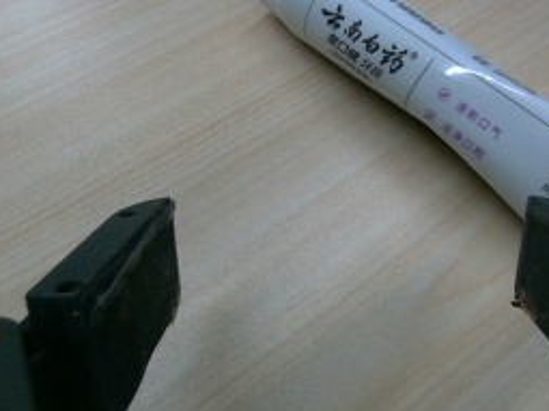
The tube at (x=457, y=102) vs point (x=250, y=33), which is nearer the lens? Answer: tube at (x=457, y=102)
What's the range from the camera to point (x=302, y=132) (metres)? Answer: 0.151
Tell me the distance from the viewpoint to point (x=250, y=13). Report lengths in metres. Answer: 0.176
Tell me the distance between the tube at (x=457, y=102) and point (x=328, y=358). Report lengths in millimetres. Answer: 76
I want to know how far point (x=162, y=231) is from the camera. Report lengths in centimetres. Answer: 9.1
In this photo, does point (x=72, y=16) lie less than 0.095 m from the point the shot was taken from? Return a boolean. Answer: false
